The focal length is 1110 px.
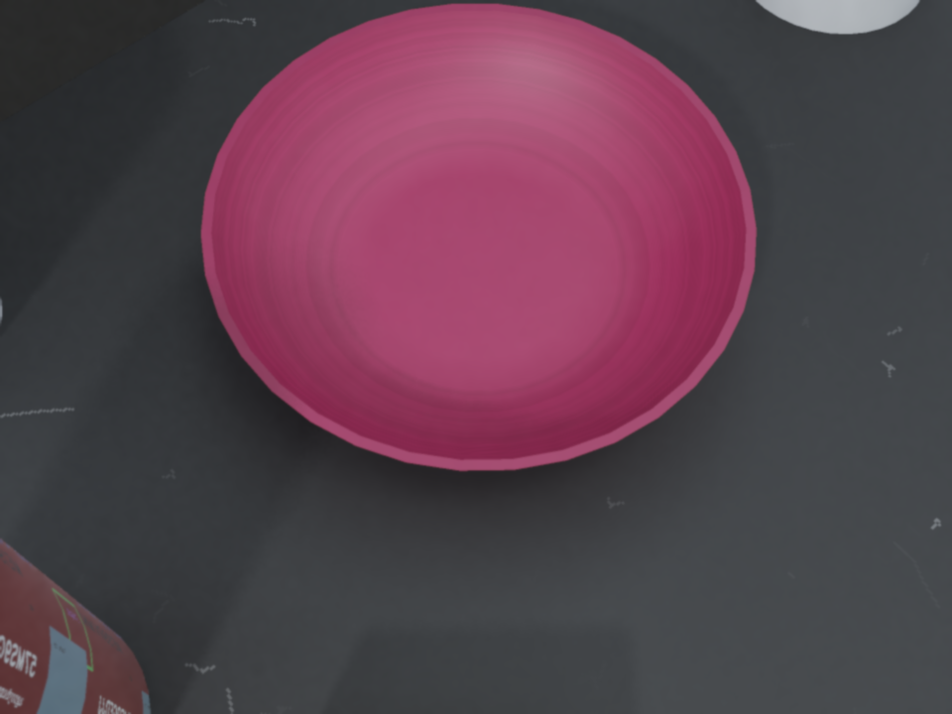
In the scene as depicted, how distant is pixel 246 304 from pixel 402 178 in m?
0.078

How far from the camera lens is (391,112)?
377mm

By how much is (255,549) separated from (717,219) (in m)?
0.172

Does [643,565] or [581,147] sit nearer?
[643,565]

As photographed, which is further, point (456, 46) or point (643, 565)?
point (456, 46)

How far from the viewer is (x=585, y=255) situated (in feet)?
1.191

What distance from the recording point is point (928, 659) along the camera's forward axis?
311mm

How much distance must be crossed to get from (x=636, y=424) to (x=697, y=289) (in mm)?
58

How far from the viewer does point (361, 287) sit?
35.6 centimetres

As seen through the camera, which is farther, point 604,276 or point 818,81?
point 818,81

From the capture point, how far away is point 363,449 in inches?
13.22

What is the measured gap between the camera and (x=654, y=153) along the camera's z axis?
1.197ft

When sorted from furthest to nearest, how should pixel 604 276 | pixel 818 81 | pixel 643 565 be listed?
pixel 818 81 > pixel 604 276 > pixel 643 565

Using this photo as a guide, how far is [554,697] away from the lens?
0.999ft

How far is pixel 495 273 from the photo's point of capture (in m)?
0.359

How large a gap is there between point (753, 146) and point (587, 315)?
0.307 ft

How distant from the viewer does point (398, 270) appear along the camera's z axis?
359 millimetres

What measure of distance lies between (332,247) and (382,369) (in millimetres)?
48

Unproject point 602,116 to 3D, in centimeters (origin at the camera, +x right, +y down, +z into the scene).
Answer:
(4.2, -8.1, 37.3)

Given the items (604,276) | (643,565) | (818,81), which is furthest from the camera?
(818,81)

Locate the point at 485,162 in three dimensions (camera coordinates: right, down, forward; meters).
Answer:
(0.003, -0.066, 0.379)

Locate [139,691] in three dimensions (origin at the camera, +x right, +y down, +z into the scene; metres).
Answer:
(-0.087, 0.087, 0.288)

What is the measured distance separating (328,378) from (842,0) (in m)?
0.231
